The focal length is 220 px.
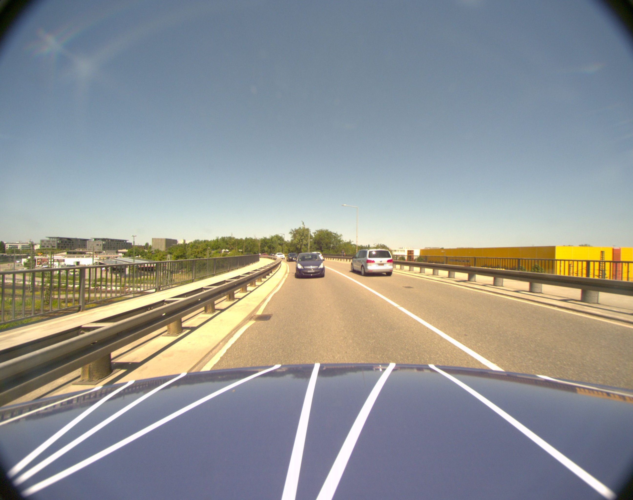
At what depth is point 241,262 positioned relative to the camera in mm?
17579

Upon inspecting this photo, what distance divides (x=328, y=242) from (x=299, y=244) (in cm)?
1090

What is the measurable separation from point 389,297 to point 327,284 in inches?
150

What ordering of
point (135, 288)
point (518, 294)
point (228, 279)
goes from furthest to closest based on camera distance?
point (228, 279) → point (518, 294) → point (135, 288)

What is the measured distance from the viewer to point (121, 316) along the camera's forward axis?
519 cm

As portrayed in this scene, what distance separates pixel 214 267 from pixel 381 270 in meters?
8.92

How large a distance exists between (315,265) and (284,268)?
23.2ft

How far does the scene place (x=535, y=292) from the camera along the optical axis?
267 inches

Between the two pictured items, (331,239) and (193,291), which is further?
(331,239)

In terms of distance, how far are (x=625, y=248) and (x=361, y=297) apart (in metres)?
131

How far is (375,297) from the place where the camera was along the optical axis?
7.81m

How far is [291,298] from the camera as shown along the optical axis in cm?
796

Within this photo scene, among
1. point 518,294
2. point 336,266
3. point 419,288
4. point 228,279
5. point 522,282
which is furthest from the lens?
point 336,266

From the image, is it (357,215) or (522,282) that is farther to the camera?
(357,215)

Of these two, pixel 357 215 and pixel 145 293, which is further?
pixel 357 215

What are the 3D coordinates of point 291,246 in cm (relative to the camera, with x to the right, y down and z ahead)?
(-885, -189, 7404)

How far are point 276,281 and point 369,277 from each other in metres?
5.07

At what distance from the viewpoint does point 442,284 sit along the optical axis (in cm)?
1030

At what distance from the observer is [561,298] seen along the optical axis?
6.92 meters

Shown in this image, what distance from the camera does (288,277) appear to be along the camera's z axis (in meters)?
13.9

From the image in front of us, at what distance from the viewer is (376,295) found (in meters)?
8.15

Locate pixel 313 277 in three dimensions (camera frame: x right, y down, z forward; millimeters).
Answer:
(-260, 1422, 12402)

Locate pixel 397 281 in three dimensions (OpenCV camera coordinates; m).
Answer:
(4.30, 1.54, 11.91)
